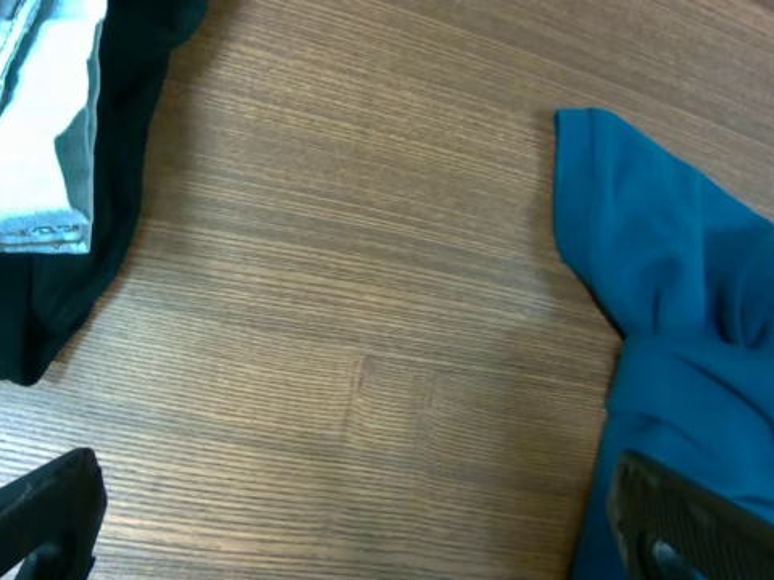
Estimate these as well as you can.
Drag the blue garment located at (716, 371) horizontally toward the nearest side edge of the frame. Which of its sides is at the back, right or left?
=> left
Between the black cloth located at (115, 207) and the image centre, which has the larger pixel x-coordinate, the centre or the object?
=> the centre
